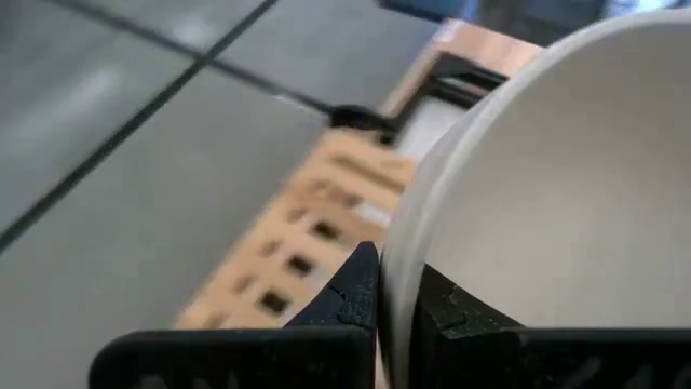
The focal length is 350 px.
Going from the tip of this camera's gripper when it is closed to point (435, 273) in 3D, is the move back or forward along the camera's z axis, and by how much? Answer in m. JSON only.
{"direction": "back", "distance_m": 0.027}

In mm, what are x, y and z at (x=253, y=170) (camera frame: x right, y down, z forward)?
(-385, -111, 1414)

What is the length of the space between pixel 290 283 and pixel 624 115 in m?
0.18

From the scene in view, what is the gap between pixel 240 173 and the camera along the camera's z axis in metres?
1.41

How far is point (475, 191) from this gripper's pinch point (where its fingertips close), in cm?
3.9

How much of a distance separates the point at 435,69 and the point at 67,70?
2025 millimetres

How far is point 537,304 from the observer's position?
0.424ft

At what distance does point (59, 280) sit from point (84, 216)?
246 mm

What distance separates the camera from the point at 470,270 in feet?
0.40

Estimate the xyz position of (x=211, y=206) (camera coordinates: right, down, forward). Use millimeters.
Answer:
(-522, 35, 1327)

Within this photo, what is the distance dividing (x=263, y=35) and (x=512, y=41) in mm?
1627

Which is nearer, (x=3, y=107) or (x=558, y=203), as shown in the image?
(x=558, y=203)

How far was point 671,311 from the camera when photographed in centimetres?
13.2

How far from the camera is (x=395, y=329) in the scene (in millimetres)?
74

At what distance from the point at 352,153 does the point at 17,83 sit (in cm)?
222.9

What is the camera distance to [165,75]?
5.662 feet

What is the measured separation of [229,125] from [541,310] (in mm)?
1578

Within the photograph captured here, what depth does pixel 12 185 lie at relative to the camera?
4.556ft

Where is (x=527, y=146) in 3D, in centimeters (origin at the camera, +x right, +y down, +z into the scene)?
(6.0, -1.7, 11.7)

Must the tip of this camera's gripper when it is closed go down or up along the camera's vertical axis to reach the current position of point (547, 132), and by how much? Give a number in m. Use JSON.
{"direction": "up", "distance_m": 0.041}

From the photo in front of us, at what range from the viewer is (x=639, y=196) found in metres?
0.13

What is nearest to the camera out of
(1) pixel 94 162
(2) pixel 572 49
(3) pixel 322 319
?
(3) pixel 322 319

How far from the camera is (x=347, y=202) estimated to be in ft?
0.79

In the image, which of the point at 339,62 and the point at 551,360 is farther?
the point at 339,62

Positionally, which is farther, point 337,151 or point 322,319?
point 337,151

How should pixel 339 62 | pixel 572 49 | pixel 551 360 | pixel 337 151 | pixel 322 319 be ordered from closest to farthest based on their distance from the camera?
1. pixel 551 360
2. pixel 322 319
3. pixel 572 49
4. pixel 337 151
5. pixel 339 62

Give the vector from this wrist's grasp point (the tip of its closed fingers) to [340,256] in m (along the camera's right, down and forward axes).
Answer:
(-0.015, 0.018, 0.109)
